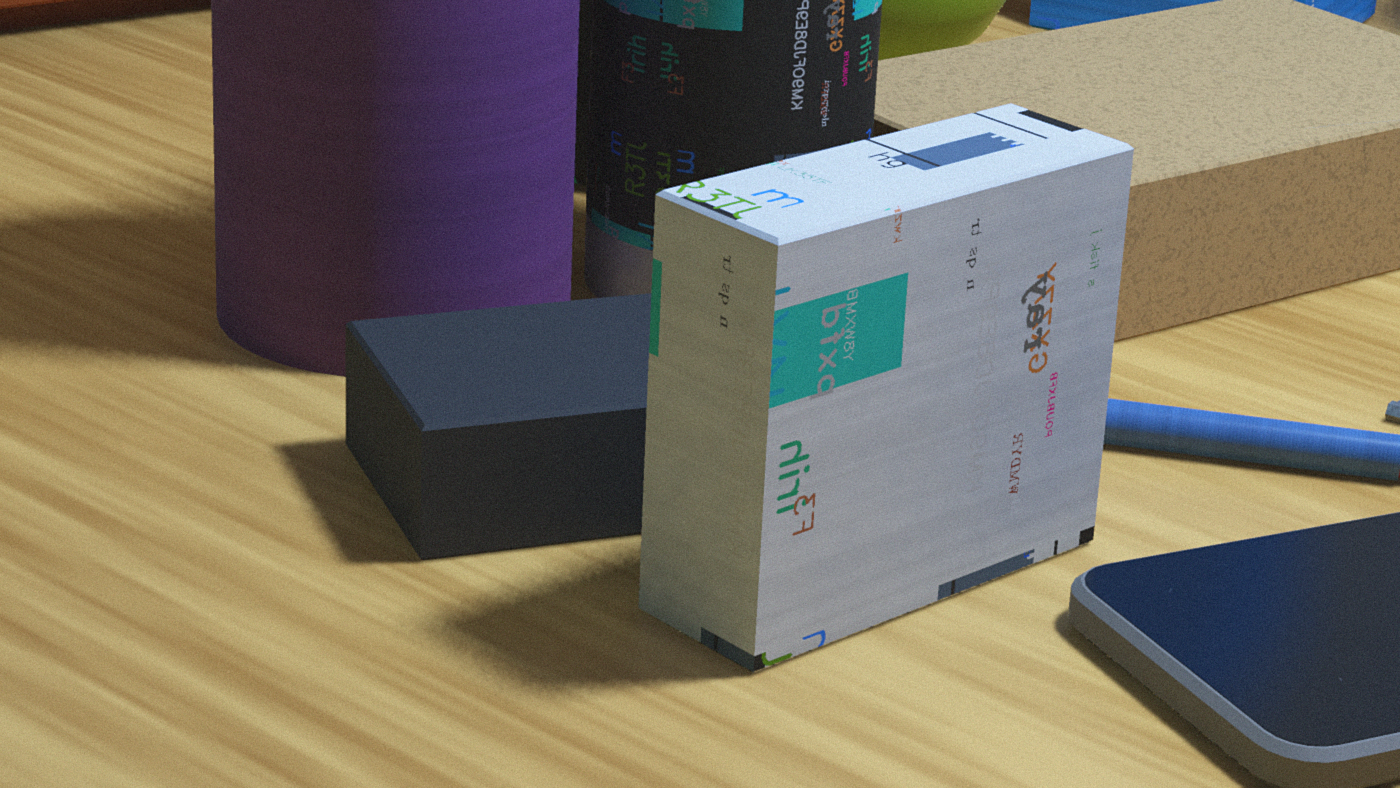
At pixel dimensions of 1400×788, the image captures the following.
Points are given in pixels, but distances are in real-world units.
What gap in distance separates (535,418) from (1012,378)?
79 millimetres

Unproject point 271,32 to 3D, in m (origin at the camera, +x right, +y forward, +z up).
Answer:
(-0.079, 0.569, 0.066)

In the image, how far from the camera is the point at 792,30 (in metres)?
0.597

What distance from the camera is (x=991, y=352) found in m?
0.499

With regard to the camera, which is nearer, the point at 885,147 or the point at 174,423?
the point at 885,147

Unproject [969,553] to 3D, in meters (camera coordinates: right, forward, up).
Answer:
(0.045, 0.512, -0.026)

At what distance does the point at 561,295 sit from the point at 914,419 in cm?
13.5

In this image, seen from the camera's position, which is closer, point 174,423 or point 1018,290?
point 1018,290

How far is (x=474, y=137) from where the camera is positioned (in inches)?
22.62

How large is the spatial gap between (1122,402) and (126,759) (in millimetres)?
208

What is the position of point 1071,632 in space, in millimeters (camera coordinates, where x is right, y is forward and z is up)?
(60, 504, -39)

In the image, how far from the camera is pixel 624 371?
0.533m

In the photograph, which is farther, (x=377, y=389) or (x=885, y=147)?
(x=377, y=389)

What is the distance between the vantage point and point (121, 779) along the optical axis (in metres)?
0.447

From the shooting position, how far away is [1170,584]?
1.650 feet

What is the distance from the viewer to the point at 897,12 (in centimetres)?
74.8

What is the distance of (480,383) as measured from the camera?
52.5 centimetres

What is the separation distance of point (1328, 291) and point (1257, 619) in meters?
0.179

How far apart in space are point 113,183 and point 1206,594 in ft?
0.957

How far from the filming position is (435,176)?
57.4 cm
